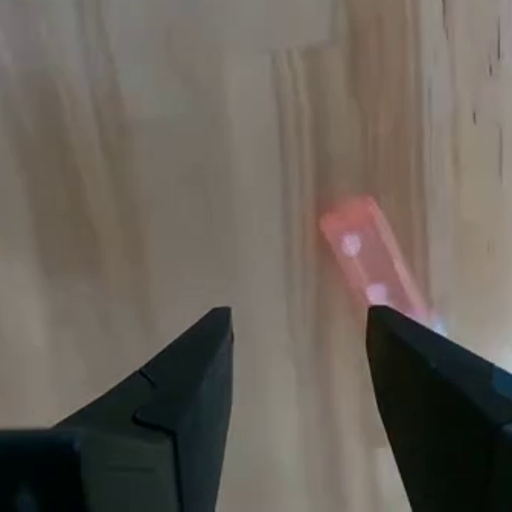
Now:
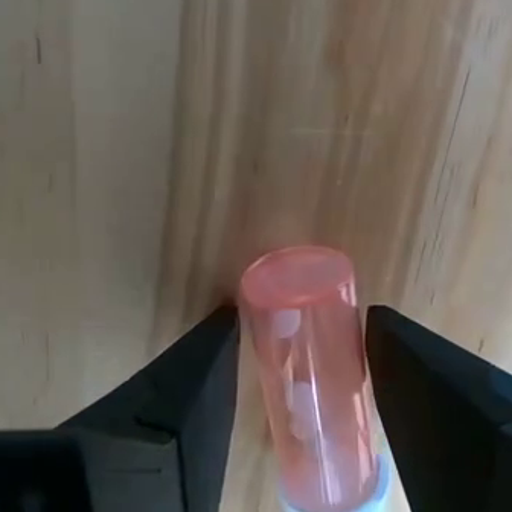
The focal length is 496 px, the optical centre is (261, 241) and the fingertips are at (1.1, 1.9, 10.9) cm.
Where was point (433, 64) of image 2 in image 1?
[407, 88]
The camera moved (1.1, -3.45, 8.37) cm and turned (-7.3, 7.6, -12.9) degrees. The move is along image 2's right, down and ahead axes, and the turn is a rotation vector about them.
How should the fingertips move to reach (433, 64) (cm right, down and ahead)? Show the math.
Same point in image 1: (407, 88)
Lens distortion: small
Corrected for the turn = (407, 88) rotated by (7.3, -7.6, 12.9) degrees = (380, 53)
Disparity in x = 380 - 433 = -53 px
Pixels from centre = 380 - 261 = 119 px
Depth = (focal length * move right - pixels from centre * move ahead) / disparity = (496 * 1.1 - 119 * 8.37) / (-53) = (545.6 - 996.03) / (-53) = -450.43 / (-53) = 8.5 cm
Right of the camera = (x - centre x) * depth / focal length = (433 - 261) * 8.5 / 496 = 2.9 cm
Down from the camera = (y - centre y) * depth / focal length = (64 - 241) * 8.5 / 496 = -3.0 cm
Offset = (right, down, depth) - fingertips = (2.9, -3.0, 8.5) - (1.1, 1.9, 10.9) = (1.8, -4.9, -2.4) cm
Between the fingers? no
